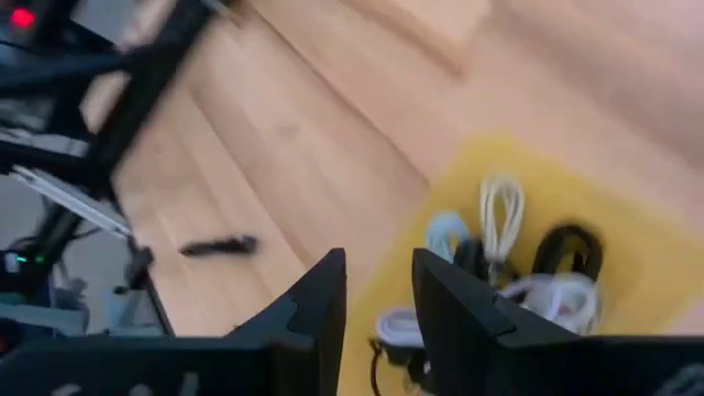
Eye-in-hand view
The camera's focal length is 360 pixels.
Operator: camera to the point at (382, 289) distance pls
Robot: Somewhere near 28.6 centimetres.
Operator: camera to the point at (147, 158) distance pls
Robot: Somewhere near 49.0 centimetres.
Operator: camera to the point at (178, 209) distance pls
Robot: Somewhere near 43.8 centimetres.
Operator: camera to the point at (121, 141) distance pls
Robot: Somewhere near 51.3 centimetres.
Operator: camera to the point at (666, 144) distance pls
Robot: Somewhere near 20.9 centimetres.
